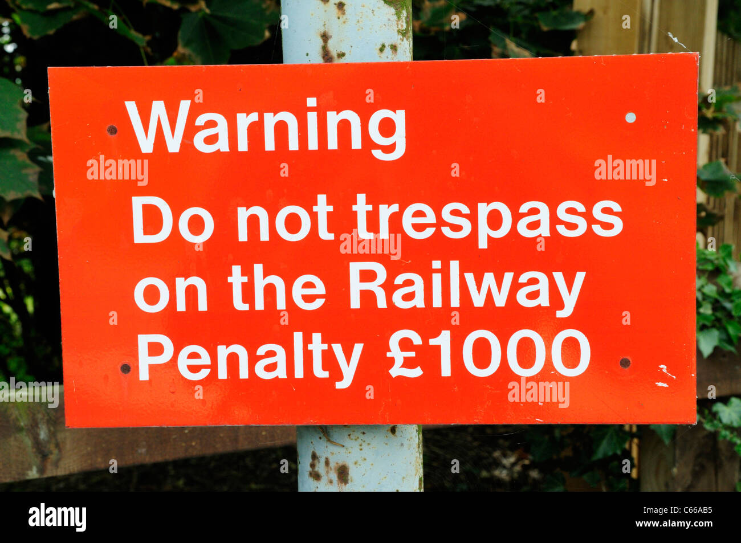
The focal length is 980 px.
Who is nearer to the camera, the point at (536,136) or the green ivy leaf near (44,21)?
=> The point at (536,136).
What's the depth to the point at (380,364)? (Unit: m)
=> Approx. 0.592m.
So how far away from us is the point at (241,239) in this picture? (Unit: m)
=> Approx. 0.590m.
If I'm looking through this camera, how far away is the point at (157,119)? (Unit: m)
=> Approx. 0.591m.
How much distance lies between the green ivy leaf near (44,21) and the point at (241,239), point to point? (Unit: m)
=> Approx. 0.357m.
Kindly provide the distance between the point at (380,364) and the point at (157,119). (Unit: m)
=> Approx. 0.200m.
